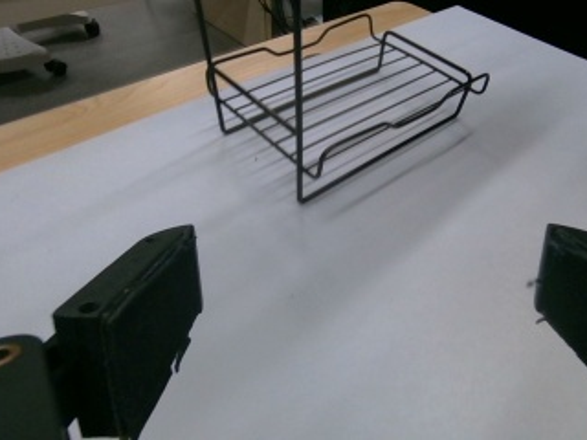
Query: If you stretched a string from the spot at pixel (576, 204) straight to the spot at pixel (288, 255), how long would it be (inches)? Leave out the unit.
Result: 9.1
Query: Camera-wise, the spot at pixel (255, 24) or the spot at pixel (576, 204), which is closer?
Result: spot at pixel (576, 204)
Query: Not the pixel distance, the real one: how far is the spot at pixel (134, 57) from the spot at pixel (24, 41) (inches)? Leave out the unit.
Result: 14.0
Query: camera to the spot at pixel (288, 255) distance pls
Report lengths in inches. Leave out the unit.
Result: 10.3
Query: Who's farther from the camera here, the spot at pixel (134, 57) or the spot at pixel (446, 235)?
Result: spot at pixel (134, 57)
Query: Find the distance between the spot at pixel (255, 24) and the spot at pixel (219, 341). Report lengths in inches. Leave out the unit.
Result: 64.7
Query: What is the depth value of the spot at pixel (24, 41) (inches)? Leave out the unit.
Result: 58.2
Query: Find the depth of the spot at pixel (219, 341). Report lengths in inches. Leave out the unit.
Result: 8.7
